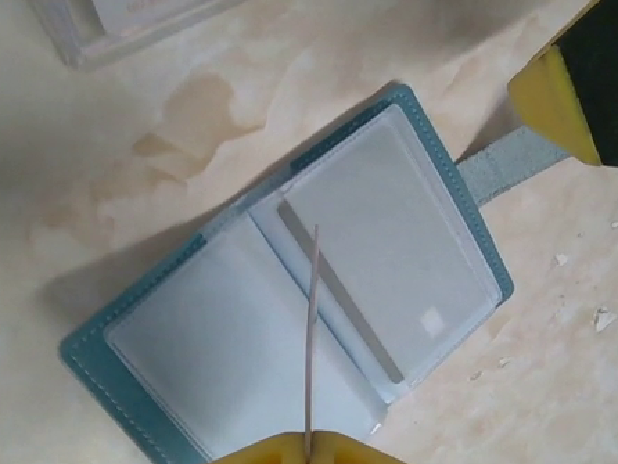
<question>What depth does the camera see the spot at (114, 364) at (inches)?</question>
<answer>6.3in</answer>
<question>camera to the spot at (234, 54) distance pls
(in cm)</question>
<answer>19.1cm</answer>
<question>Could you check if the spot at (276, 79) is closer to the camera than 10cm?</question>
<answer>nope</answer>
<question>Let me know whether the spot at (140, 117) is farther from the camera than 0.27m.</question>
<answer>nope</answer>
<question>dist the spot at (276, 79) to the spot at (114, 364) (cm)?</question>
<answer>11.1cm</answer>
